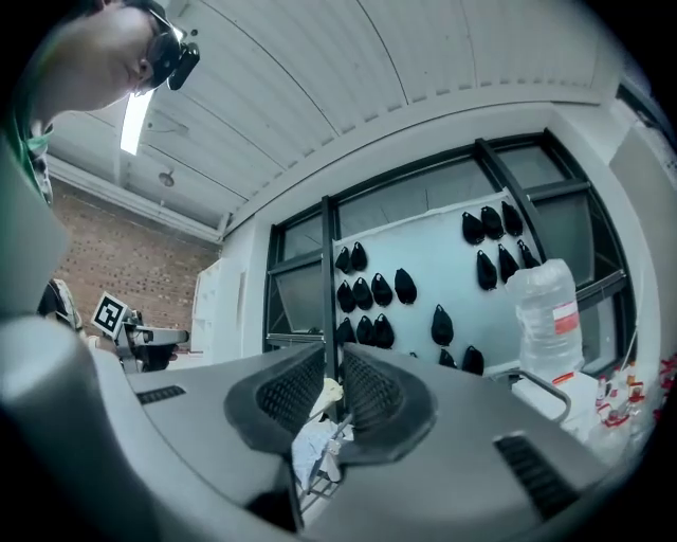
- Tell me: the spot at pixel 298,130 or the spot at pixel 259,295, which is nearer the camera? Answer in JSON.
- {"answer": "spot at pixel 298,130"}
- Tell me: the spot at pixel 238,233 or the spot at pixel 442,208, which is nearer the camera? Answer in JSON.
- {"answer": "spot at pixel 442,208"}
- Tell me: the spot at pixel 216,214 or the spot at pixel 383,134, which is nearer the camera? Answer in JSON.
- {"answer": "spot at pixel 383,134"}
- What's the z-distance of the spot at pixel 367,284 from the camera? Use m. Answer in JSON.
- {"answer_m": 1.32}
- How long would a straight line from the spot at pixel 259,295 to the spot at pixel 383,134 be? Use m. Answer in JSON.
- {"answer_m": 2.12}
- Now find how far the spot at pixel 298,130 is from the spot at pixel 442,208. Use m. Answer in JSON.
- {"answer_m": 1.49}
